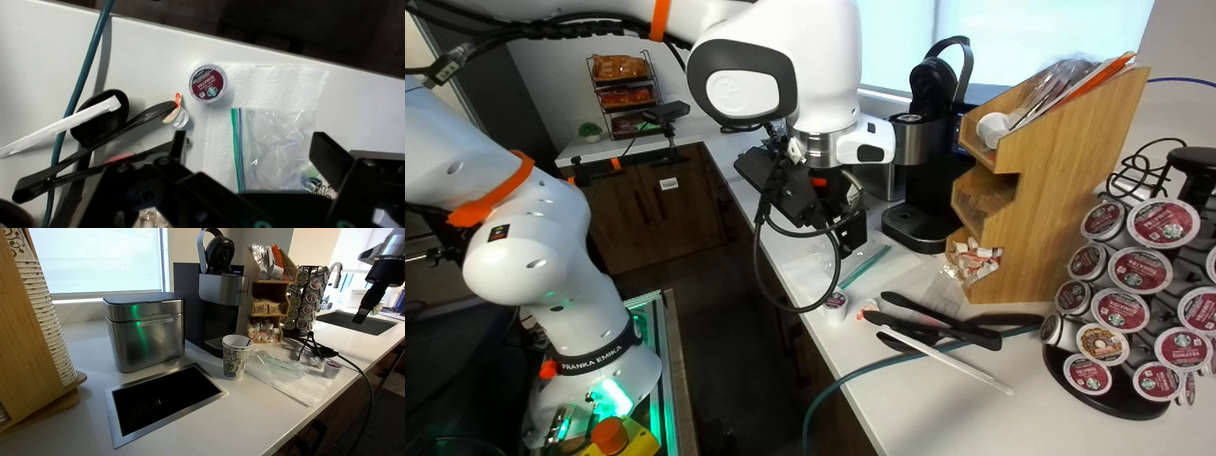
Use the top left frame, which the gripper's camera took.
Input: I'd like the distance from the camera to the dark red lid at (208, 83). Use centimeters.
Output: 29.4cm.
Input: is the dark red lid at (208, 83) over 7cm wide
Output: no
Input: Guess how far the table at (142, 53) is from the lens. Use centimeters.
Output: It's 29.4cm away.
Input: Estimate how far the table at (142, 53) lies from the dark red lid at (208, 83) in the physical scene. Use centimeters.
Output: Close to 9.2cm.
